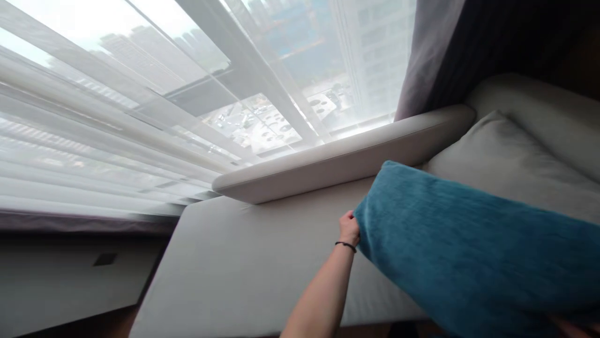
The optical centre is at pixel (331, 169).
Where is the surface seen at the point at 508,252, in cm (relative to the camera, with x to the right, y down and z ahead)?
(24.2, 15.1, 20.6)

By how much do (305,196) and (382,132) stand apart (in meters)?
0.604

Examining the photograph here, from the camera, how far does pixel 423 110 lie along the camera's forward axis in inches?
22.84

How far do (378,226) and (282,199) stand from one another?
2.158 ft

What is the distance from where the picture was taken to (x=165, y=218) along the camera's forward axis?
133.8 cm

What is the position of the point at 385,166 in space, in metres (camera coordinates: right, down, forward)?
(0.158, -0.010, 0.438)

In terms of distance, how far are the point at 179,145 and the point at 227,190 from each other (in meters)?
0.324

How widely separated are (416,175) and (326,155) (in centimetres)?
36.1

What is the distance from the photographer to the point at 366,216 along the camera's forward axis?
1.294 feet

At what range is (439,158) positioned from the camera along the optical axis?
0.576 metres

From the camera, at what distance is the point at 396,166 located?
41.8 centimetres

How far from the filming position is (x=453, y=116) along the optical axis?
0.600 m

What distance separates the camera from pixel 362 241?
39.7 cm

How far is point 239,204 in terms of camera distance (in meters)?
0.932

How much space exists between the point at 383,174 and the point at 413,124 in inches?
13.94

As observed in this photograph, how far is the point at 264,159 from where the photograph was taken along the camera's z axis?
89.6 cm

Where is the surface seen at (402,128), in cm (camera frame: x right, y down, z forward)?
(28.1, -21.0, 59.3)
